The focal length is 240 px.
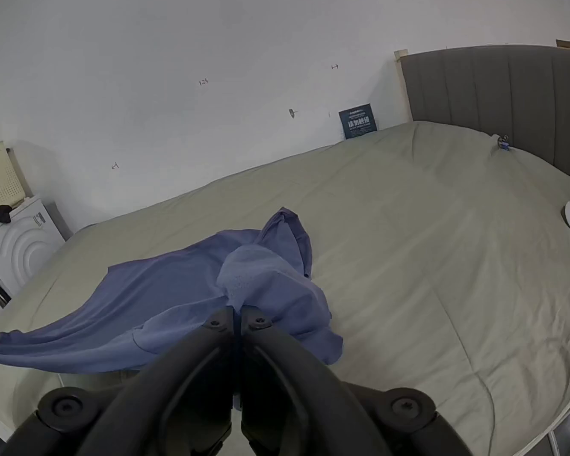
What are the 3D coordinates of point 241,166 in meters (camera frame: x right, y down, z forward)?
(-0.208, -0.301, 1.148)

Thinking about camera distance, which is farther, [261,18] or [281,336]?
[261,18]

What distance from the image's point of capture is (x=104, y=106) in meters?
0.89

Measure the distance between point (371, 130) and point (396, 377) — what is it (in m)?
1.14

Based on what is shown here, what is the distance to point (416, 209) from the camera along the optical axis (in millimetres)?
470

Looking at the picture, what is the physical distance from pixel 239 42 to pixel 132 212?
100.2 cm

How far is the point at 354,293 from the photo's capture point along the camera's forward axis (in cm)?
36.3

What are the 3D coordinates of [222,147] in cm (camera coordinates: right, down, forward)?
(-29.3, -38.6, 109.1)

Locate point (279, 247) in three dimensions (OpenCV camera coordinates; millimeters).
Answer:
(-9, 36, 455)

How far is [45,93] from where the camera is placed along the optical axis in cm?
75.1

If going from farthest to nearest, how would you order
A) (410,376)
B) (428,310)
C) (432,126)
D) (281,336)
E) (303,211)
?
(432,126)
(303,211)
(428,310)
(410,376)
(281,336)

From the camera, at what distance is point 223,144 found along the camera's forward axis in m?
1.08

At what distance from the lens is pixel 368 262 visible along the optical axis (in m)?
0.41

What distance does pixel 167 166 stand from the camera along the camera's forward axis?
43.19 inches

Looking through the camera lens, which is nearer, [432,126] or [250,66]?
[432,126]

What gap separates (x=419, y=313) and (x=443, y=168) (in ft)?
1.39

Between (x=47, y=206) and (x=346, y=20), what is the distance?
7.034 feet

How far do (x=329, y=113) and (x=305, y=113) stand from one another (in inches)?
4.74

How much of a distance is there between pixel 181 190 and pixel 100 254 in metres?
0.56

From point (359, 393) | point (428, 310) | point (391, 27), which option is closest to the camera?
point (359, 393)

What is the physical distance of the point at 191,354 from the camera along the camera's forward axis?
0.07 meters

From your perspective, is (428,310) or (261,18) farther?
(261,18)

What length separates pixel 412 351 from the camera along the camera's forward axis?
0.842ft
